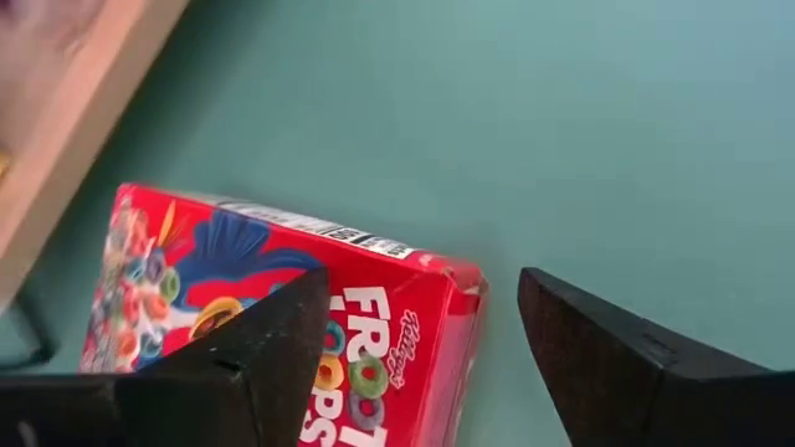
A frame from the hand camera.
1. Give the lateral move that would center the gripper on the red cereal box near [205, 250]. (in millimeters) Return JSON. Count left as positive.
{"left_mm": 71}
